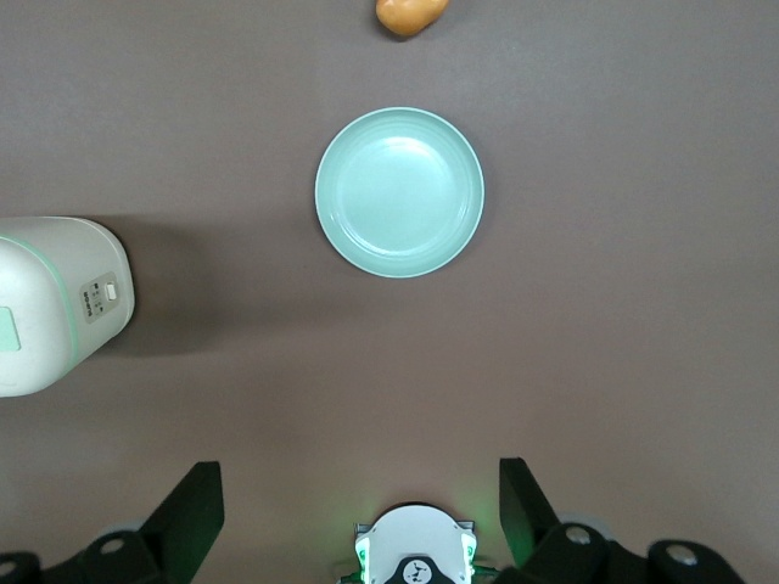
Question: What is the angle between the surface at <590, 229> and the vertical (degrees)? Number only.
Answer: 90

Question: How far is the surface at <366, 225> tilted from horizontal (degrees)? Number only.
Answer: 1

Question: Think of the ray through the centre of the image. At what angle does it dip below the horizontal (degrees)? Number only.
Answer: 72

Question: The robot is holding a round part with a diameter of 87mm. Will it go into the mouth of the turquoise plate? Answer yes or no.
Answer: yes

